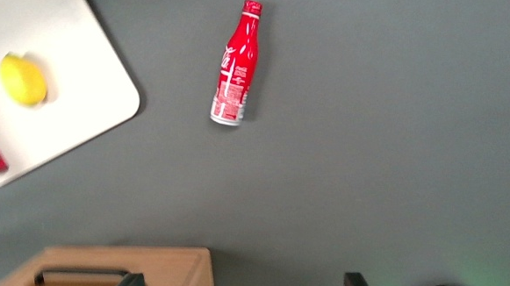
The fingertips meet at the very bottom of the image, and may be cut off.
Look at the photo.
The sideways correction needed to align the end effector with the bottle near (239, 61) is 2.6 centimetres left.
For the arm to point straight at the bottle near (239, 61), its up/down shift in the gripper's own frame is 15.9 centimetres up.
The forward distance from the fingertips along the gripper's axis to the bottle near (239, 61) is 37.0 centimetres.
